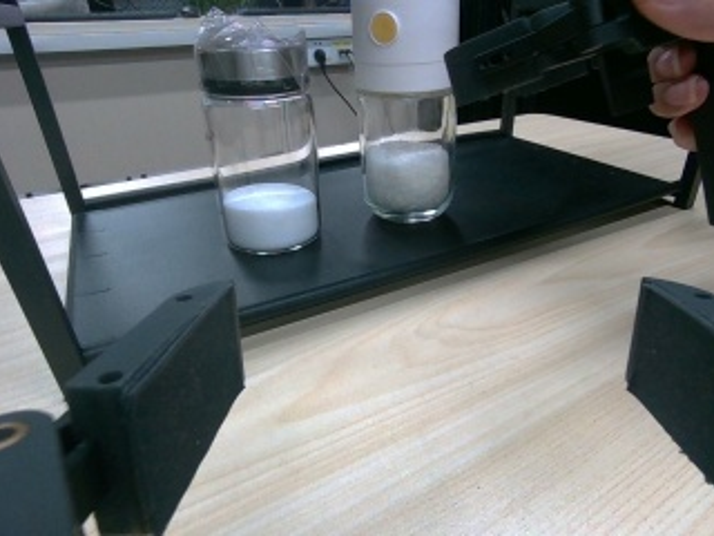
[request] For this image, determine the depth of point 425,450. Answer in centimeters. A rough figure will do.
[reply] Approximately 16 centimeters.
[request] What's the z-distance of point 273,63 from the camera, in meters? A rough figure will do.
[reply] 0.23 meters from the camera.
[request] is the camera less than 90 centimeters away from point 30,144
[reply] no
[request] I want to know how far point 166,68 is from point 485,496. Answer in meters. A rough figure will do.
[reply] Roughly 1.60 meters in a straight line.
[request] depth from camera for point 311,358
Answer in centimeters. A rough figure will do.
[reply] 21 centimeters or so.
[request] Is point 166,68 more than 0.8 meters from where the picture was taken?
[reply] yes
